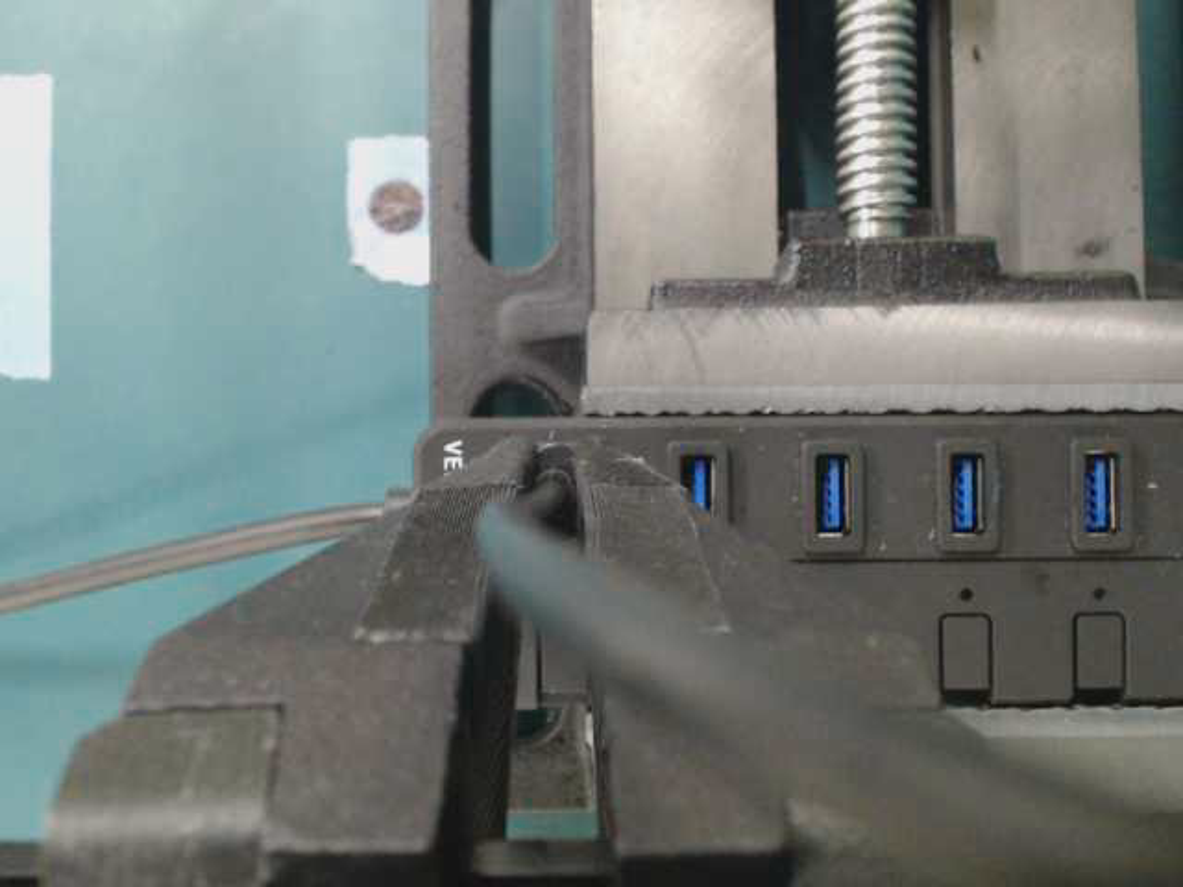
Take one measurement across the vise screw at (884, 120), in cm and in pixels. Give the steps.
True size: about 1.3 cm
Endpoints: (836, 120), (915, 120)
Size in pixels = 915 - 836 = 79 px
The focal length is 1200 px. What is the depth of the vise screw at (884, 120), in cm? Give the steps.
Depth = focal length * true size / size in pixels = 1200 * 1.3 / 79 = 19.7 cm
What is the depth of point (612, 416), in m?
0.188
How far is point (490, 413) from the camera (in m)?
0.235
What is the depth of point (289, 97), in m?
0.242
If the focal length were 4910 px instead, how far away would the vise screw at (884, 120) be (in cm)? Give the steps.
Depth = focal length * true size / size in pixels = 4910 * 1.3 / 79 = 80.8 cm
